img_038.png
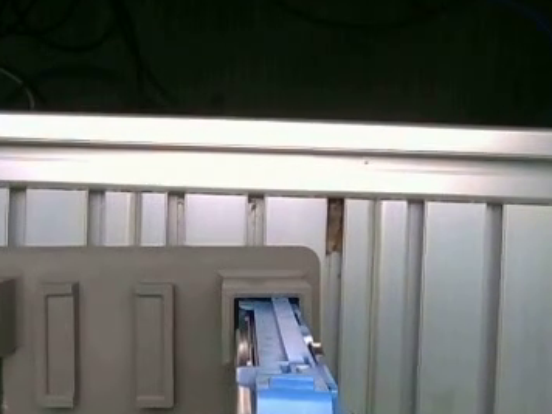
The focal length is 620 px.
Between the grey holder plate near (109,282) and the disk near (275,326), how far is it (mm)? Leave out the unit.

115

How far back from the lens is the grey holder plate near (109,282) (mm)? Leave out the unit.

294

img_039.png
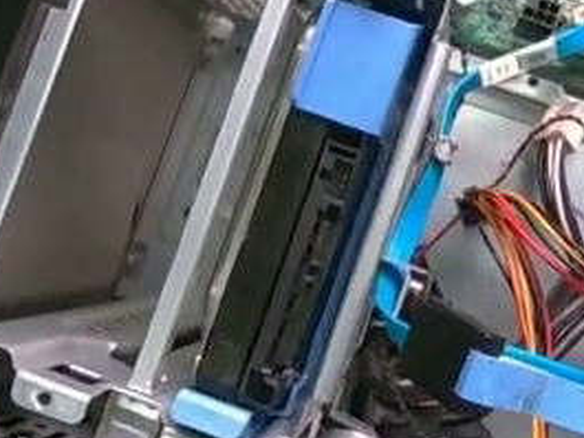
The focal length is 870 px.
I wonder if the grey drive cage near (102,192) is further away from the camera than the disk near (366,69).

yes

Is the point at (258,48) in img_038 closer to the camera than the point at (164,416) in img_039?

no

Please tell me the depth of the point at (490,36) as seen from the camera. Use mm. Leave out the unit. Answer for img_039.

328

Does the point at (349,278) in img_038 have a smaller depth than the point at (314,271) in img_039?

no

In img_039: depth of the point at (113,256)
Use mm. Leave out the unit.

338

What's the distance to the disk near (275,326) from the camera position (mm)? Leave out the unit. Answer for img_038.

212

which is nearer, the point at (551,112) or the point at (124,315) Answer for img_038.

point at (124,315)

